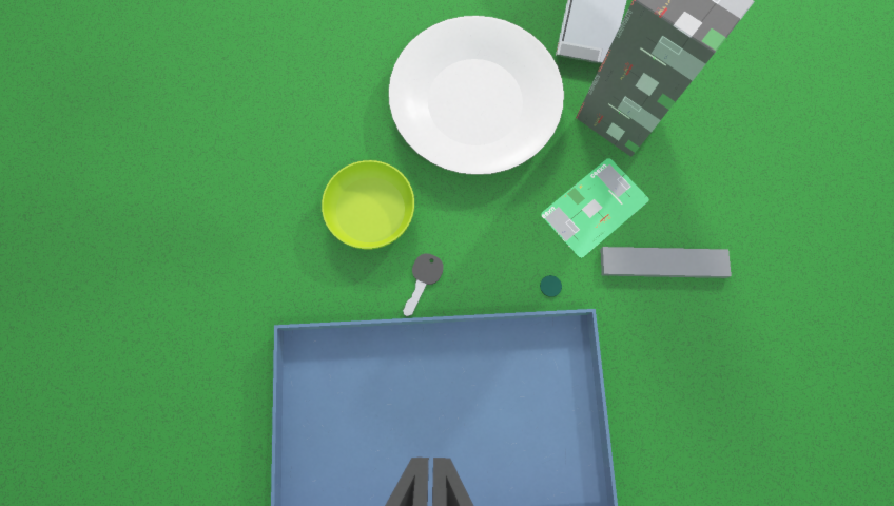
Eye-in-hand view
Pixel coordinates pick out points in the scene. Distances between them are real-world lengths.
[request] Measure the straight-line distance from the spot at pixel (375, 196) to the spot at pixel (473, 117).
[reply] approximately 11.8 centimetres
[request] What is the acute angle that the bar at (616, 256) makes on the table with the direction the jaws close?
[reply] approximately 0°
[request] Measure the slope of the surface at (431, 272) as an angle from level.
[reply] approximately 0°
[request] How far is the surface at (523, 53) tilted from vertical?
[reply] approximately 61°
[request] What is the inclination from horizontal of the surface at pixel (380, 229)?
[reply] approximately 0°
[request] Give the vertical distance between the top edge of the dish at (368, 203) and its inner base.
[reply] approximately 1.7 centimetres
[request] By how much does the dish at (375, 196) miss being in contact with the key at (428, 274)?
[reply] approximately 2.4 centimetres
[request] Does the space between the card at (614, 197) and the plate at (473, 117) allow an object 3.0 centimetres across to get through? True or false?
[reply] true
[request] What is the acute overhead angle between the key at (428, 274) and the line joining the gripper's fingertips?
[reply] approximately 67°
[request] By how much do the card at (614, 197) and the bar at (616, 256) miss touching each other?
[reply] approximately 0.4 centimetres
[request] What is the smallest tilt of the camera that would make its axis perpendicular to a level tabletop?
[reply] approximately 14°
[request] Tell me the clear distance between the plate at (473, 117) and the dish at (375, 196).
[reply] approximately 2.4 centimetres
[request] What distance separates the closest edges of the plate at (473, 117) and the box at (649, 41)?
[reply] approximately 1.6 centimetres
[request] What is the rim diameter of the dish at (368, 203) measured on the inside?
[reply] approximately 7.7 centimetres
